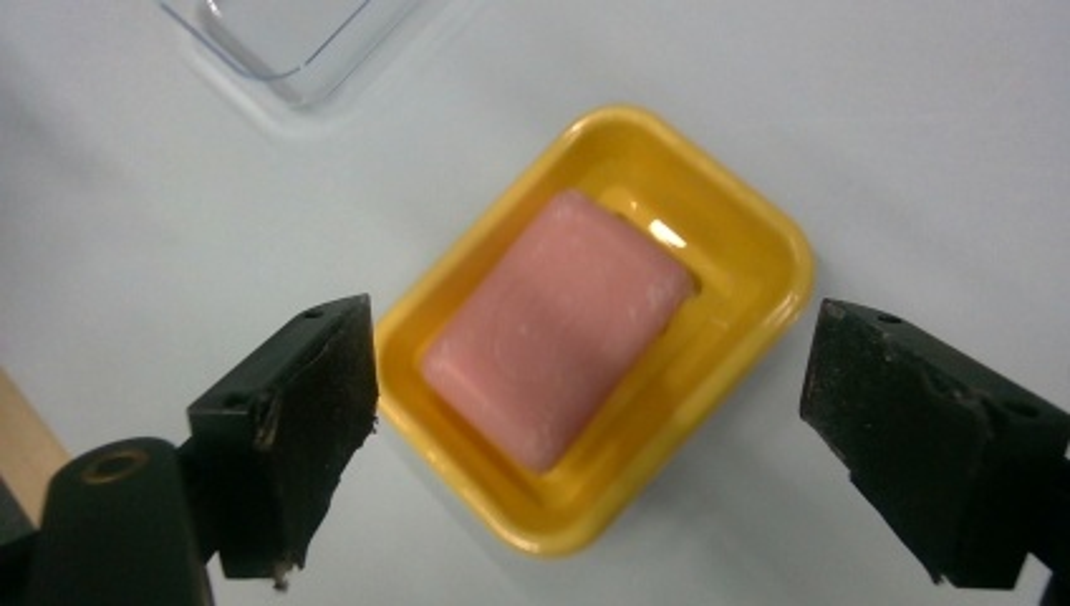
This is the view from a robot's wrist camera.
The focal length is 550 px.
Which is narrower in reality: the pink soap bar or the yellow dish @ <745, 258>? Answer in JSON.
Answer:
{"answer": "pink soap bar"}
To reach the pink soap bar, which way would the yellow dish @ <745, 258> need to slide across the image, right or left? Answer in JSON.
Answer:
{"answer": "left"}
